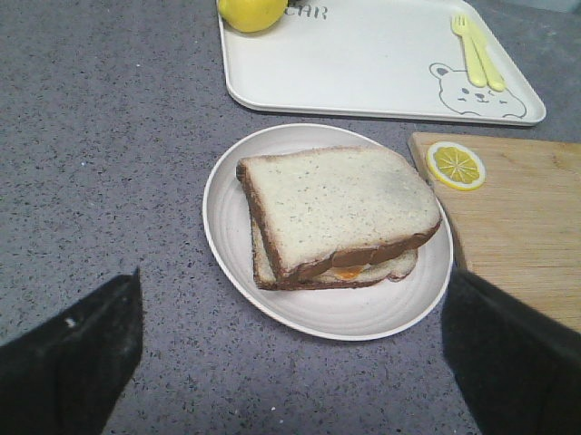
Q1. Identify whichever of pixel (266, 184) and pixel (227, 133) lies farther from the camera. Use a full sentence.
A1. Between pixel (266, 184) and pixel (227, 133), the one lying at greater depth is pixel (227, 133).

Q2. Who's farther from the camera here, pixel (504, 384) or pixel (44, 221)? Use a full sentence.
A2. Of pixel (504, 384) and pixel (44, 221), the one farther from the camera is pixel (44, 221).

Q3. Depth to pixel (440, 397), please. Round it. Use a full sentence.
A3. The camera is separated from pixel (440, 397) by 0.30 meters.

